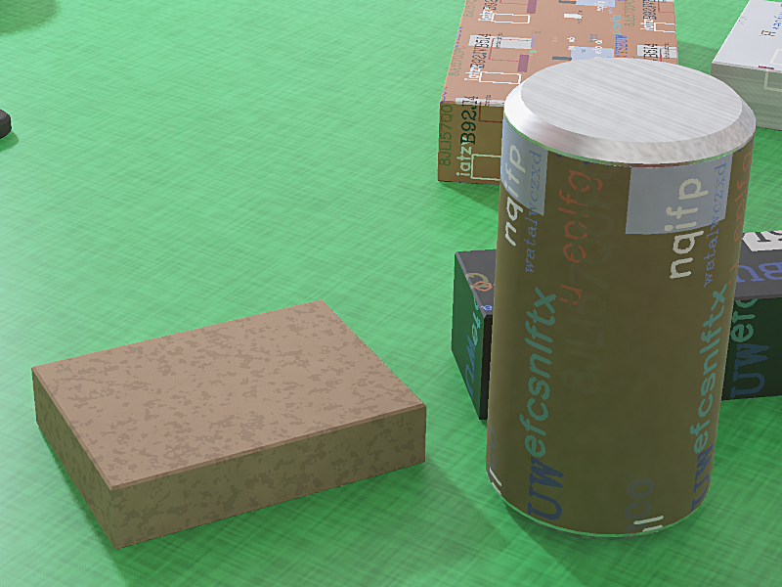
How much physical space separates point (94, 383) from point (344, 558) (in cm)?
9.6

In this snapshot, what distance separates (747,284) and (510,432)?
10.7cm

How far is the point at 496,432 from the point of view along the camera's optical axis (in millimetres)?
496

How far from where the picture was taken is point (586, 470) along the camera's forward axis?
18.72 inches

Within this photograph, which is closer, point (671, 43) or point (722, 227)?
point (722, 227)

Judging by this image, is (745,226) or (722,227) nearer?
(722,227)

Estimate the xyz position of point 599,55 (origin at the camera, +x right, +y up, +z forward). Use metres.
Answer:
(0.087, 0.099, 0.726)

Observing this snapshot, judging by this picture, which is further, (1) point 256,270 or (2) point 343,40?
(2) point 343,40

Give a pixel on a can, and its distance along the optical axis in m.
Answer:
[614,293], 0.448 m

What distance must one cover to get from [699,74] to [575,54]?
25.8 cm

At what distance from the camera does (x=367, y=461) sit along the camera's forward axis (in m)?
0.511

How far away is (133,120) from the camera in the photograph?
74.6 cm

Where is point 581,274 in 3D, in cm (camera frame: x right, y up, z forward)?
(4.9, 0.5, 44.8)

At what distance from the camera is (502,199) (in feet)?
1.528

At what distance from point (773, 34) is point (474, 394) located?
306 millimetres

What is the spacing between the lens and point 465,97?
0.684 meters

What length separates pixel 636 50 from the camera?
732 millimetres

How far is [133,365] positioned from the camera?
0.528m
